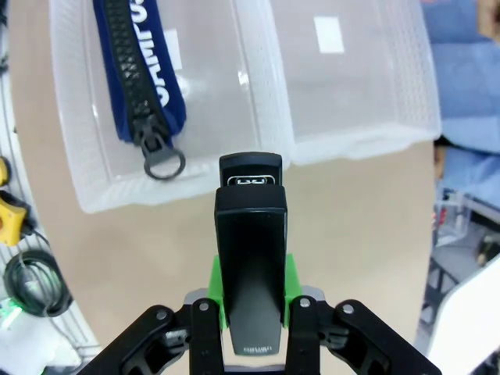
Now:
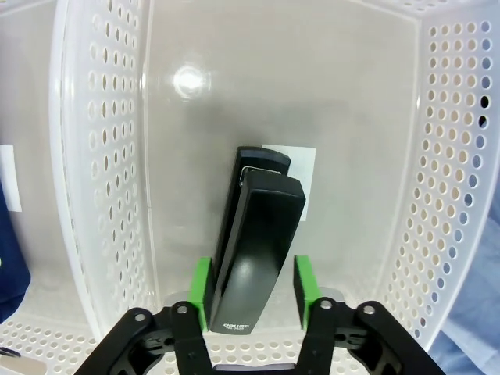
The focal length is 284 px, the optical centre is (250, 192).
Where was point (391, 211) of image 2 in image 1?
[383, 48]
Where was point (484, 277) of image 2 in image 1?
[462, 95]
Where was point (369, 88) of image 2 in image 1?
out of view
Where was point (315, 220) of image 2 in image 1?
[348, 53]
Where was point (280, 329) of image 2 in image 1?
[351, 127]
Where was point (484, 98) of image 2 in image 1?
out of view
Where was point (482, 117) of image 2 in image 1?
out of view
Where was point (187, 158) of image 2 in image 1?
[283, 27]
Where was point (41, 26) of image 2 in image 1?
out of view
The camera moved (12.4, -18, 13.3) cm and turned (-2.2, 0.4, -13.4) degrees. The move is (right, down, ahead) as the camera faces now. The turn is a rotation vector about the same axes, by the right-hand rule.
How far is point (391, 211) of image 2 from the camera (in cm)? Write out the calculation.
Same point in image 1: (383, 48)
Lens distortion: too large to triangulate
Depth by eye ≈ 19.4 cm
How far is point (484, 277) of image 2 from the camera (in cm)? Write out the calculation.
Same point in image 1: (462, 95)
Lens distortion: too large to triangulate
Depth by eye ≈ 21.9 cm
